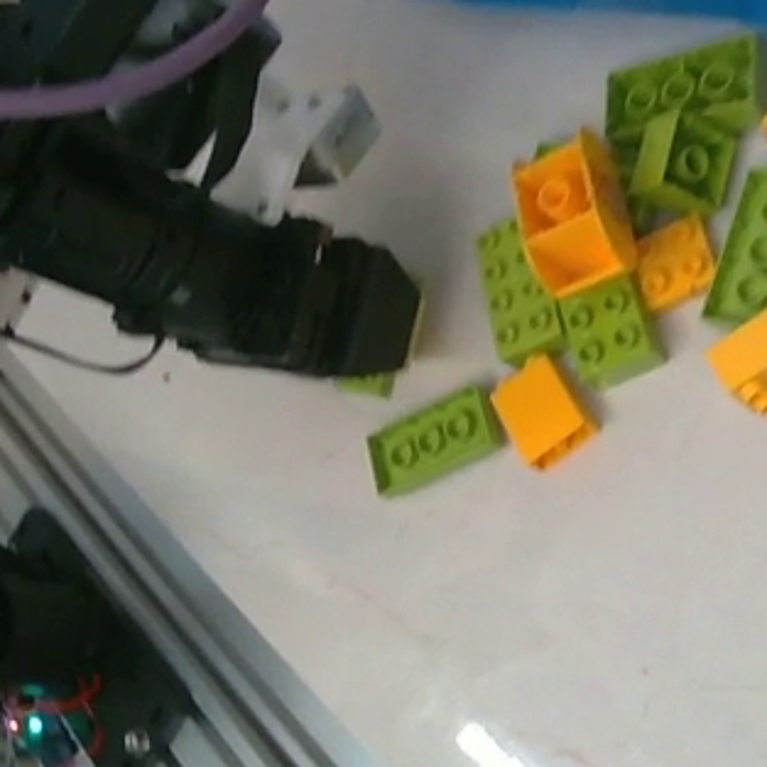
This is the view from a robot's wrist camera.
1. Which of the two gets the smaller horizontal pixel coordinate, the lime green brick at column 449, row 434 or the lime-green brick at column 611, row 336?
The lime green brick.
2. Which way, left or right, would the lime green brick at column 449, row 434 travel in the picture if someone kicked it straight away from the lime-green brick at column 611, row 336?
Left.
